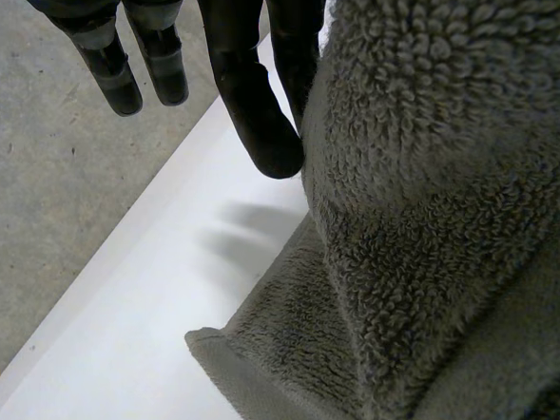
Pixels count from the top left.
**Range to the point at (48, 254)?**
47.1 centimeters

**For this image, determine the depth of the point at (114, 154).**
50.1 centimeters

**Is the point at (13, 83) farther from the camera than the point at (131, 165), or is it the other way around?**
the point at (131, 165)

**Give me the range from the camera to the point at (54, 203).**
47.0 centimeters

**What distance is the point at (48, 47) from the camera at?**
45.0 centimeters

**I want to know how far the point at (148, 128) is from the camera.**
52.1 centimeters

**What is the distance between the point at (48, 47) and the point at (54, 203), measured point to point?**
19.1 centimeters

